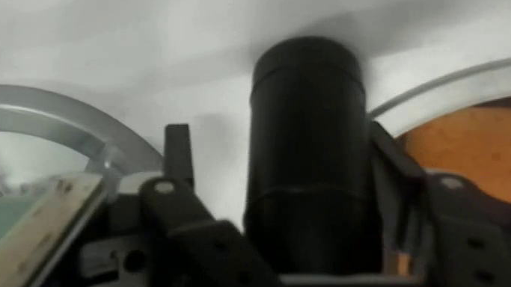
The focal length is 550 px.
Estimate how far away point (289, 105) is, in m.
0.15
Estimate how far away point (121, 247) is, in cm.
11.6
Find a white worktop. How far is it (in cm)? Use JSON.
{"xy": [218, 167], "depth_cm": 20.4}
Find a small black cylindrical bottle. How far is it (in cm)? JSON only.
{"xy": [307, 130], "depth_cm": 14.2}
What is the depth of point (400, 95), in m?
0.17
